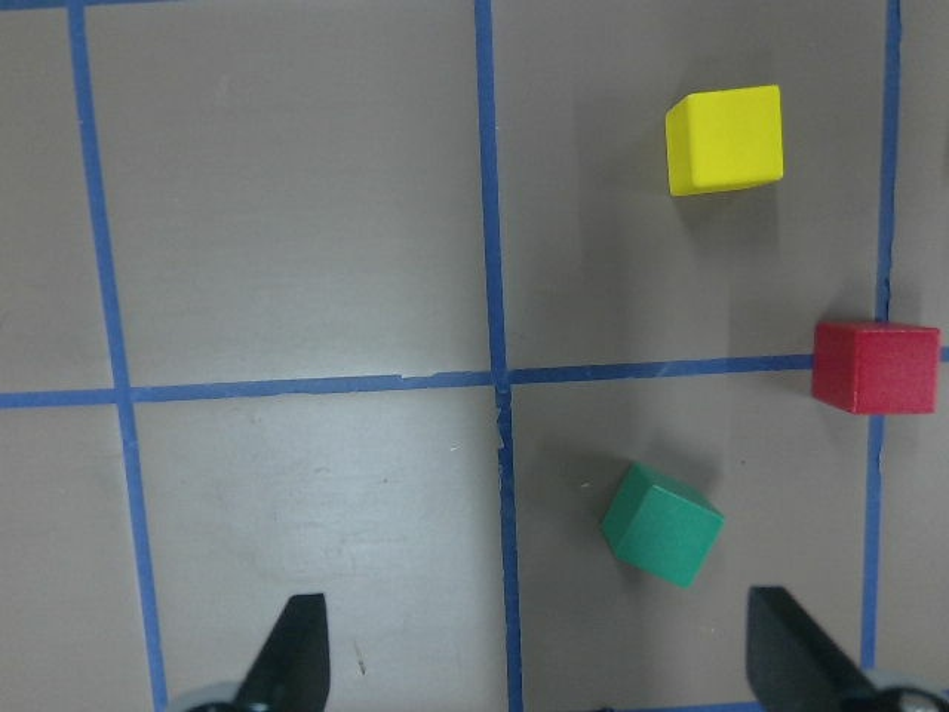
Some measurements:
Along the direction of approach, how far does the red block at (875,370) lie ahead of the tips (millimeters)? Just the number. 233
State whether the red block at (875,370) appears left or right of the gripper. right
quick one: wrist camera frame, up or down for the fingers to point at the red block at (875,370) up
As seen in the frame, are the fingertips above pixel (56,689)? yes
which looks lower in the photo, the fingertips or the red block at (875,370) the fingertips
